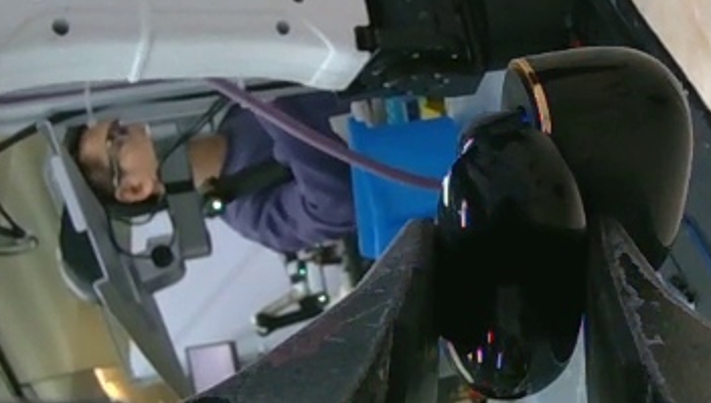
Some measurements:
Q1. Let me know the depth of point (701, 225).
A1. 41.8 cm, roughly.

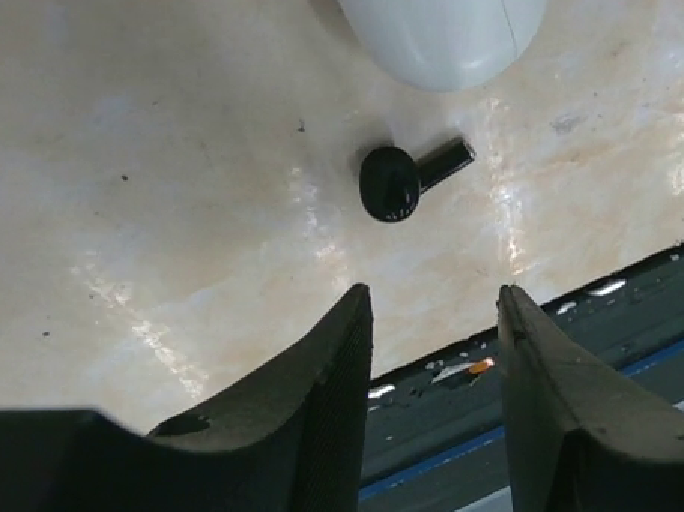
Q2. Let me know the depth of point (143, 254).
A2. 16.4 cm, roughly.

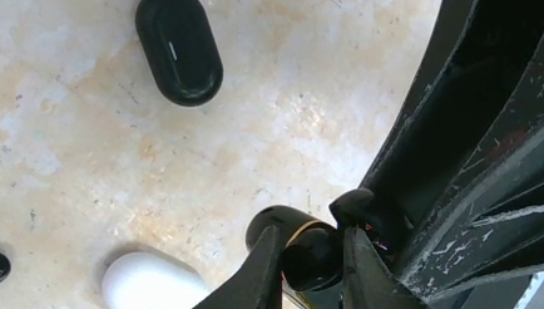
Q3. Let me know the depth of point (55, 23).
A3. 30.1 cm, roughly.

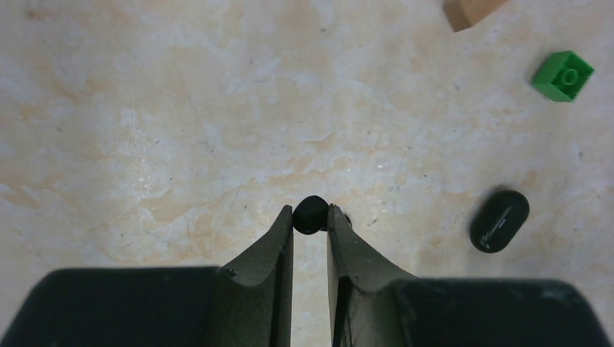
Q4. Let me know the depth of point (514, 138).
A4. 29.9 cm, roughly.

